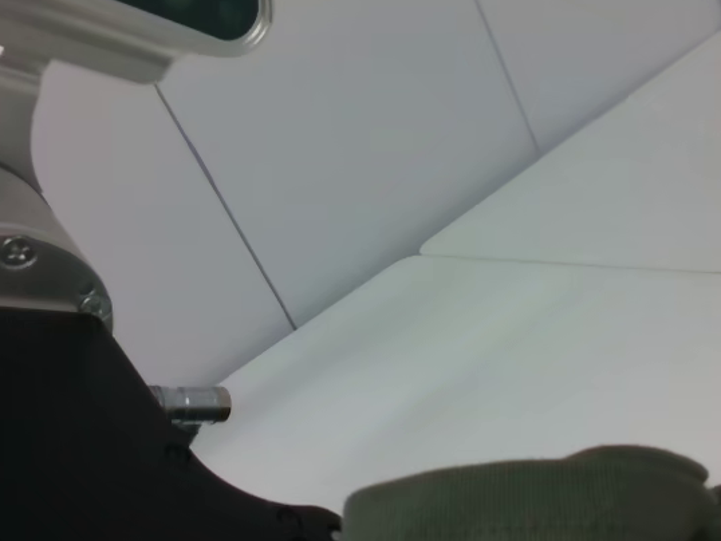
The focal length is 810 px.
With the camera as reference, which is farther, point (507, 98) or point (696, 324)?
point (507, 98)

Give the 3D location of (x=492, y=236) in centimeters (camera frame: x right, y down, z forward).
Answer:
(13.8, -3.6, 84.6)

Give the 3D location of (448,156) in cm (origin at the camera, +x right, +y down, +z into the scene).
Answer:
(10.7, -14.0, 98.6)

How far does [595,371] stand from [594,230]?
239 millimetres

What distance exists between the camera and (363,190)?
94.5 centimetres

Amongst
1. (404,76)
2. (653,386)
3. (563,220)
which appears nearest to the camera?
(653,386)

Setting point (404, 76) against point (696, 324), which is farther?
point (404, 76)

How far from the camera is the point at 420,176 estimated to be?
97.4 centimetres

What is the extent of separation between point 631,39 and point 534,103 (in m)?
0.17

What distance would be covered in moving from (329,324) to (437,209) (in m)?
0.23

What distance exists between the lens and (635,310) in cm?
56.0

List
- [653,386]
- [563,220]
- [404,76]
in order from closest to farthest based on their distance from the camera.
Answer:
[653,386] → [563,220] → [404,76]

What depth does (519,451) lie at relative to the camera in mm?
476

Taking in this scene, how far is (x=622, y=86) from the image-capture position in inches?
42.57

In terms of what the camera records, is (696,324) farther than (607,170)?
No

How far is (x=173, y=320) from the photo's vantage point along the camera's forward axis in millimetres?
874

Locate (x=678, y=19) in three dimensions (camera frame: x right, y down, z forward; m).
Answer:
(0.431, -0.340, 1.103)

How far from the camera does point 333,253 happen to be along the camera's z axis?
0.94 meters

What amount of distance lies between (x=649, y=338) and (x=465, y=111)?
529 millimetres

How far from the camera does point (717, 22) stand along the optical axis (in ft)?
3.70

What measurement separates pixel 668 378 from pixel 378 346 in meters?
0.31

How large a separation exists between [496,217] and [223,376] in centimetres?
35.1

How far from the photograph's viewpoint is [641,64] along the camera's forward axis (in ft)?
3.57
